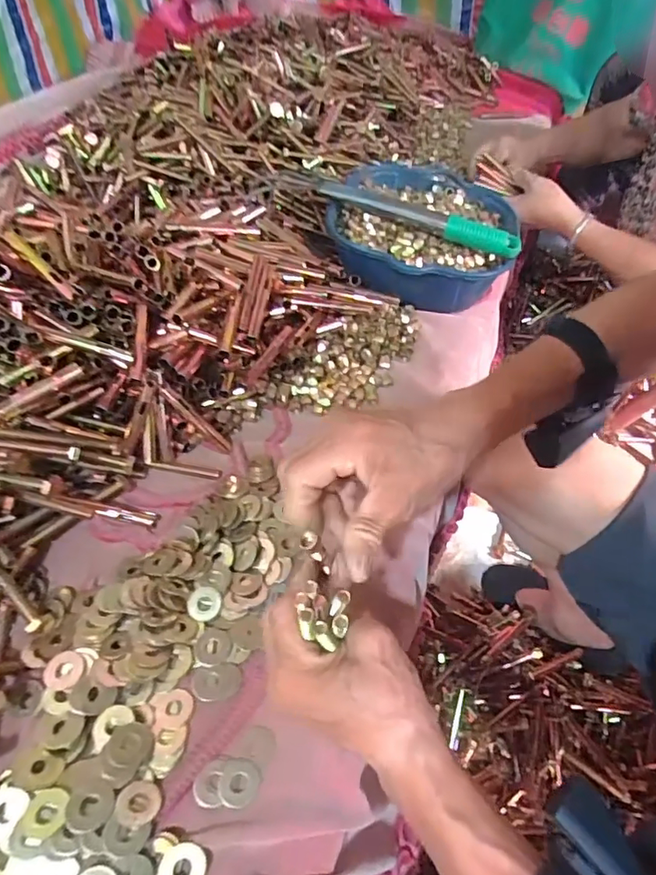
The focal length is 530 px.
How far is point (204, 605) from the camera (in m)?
0.399
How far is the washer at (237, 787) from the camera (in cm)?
33.6
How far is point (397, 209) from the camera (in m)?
0.612
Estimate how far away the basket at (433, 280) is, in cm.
67.9
